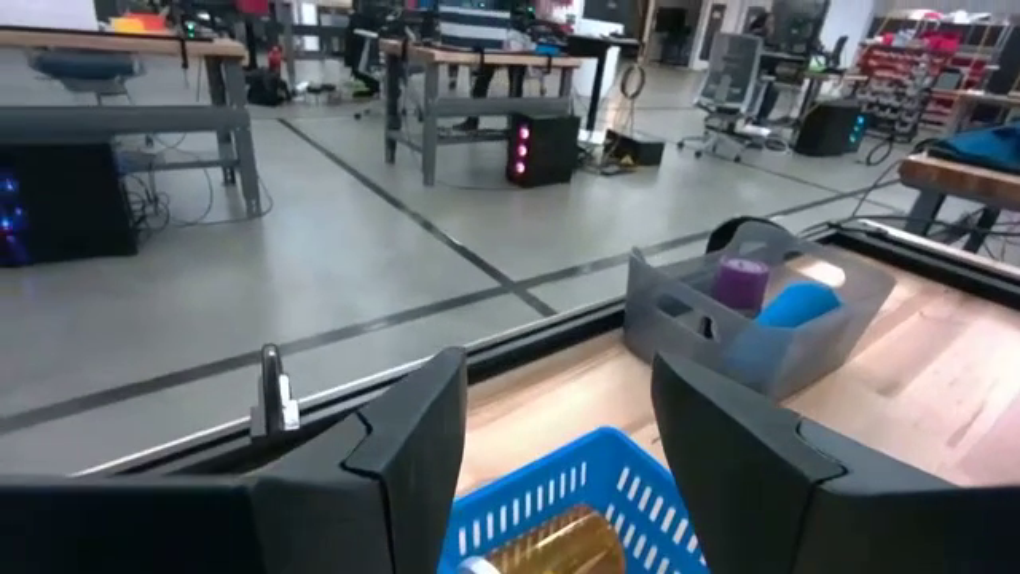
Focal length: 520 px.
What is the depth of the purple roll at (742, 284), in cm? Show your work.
Physical size ≈ 4.5 cm
Opposite edges: (714, 275), (764, 292)
Apparent size = sqrt((764 - 714)^2 + (292 - 275)^2) = 53 px
Distance = focal length * physical size / apparent size = 520 * 4.5 / 53 = 44.2 cm
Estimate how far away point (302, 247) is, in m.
2.527
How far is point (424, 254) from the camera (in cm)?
259.3
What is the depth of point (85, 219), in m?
2.120
